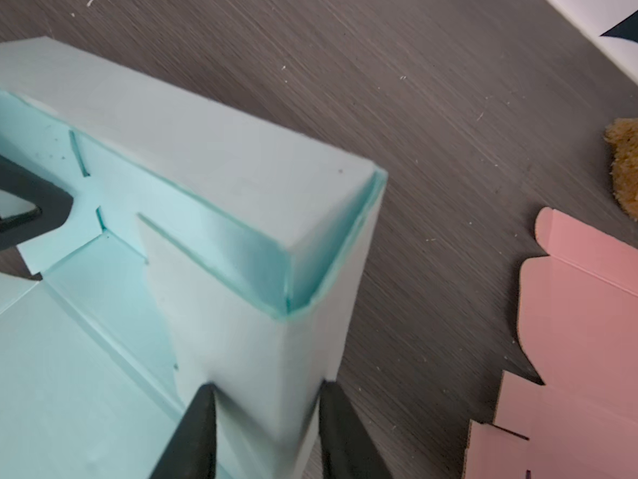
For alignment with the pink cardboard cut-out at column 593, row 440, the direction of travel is right.
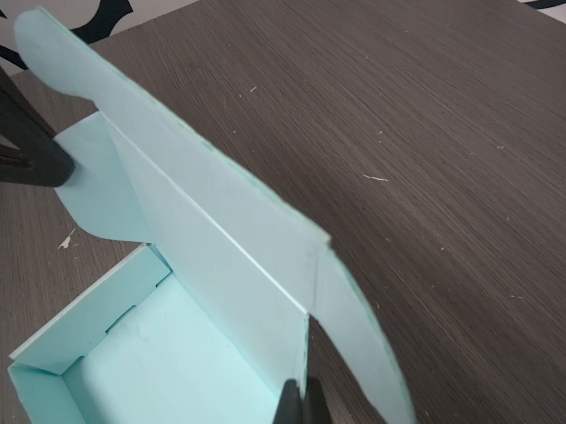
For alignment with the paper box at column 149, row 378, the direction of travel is left.
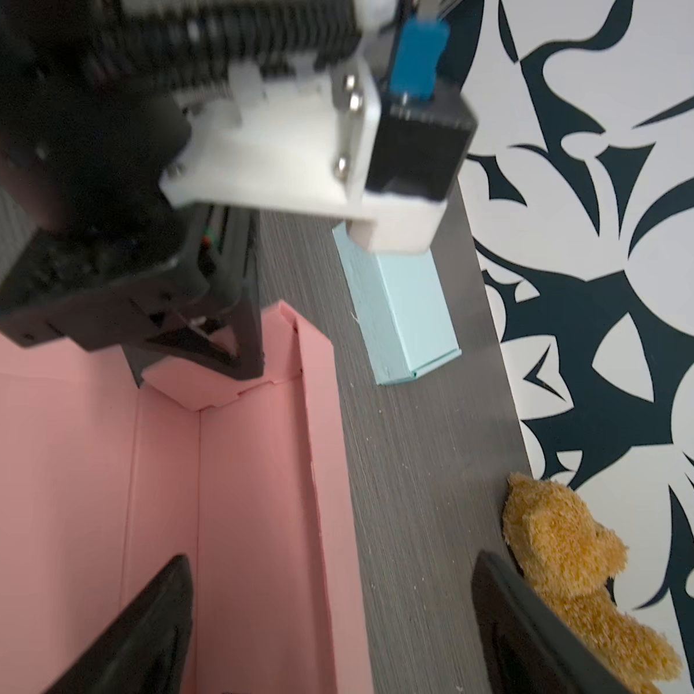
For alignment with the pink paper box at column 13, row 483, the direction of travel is left.
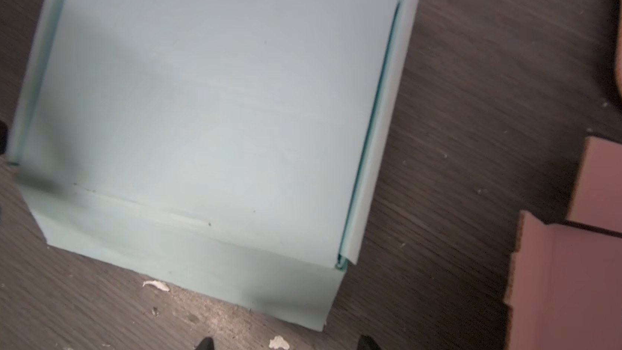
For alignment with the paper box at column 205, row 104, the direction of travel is left.
